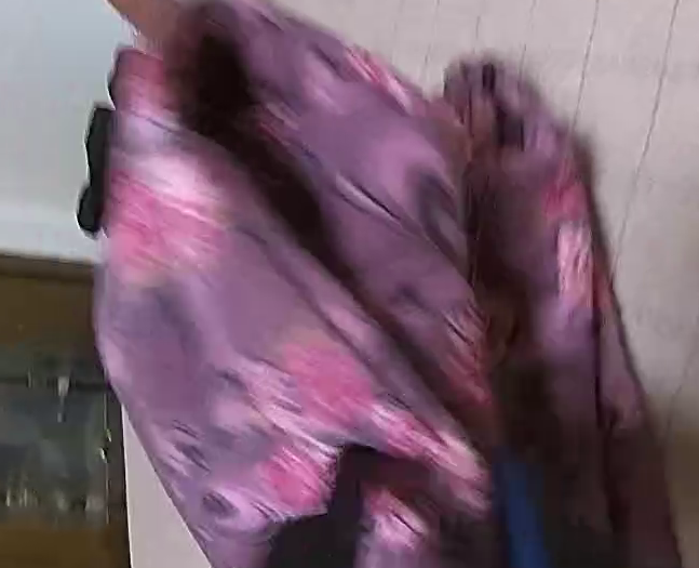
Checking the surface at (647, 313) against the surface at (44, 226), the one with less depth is the surface at (647, 313).
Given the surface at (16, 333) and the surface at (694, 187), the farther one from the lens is the surface at (16, 333).
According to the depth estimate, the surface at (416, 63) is 29.4 cm from the camera.
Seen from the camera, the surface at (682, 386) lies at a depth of 14.7 cm.
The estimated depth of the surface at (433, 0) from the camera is 28.5 cm.
